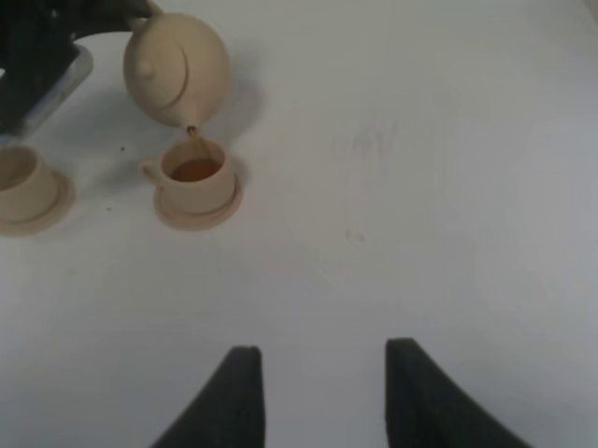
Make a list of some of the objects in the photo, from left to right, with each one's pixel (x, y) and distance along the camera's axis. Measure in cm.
1. beige cup: [29, 189], 44.8 cm
2. beige saucer: [66, 195], 49.1 cm
3. beige saucer: [167, 213], 47.6 cm
4. beige cup: [209, 195], 45.2 cm

